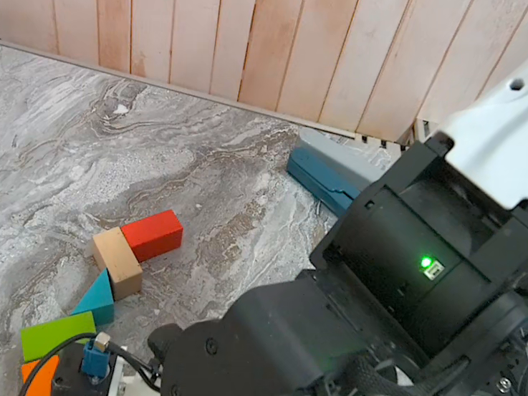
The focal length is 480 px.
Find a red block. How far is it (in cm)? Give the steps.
Position in the image: (152, 234)
Edge pixels: (129, 245), (181, 225)
Size in the image = sqrt((181 - 129)^2 + (245 - 225)^2) = 56 px
Actual size ≈ 5.7 cm
Distance from the camera = focal length * actual size / size in the image = 480 * 5.7 / 56 = 48.9 cm
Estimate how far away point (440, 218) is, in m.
0.214
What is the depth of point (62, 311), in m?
0.453
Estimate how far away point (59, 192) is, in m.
0.548
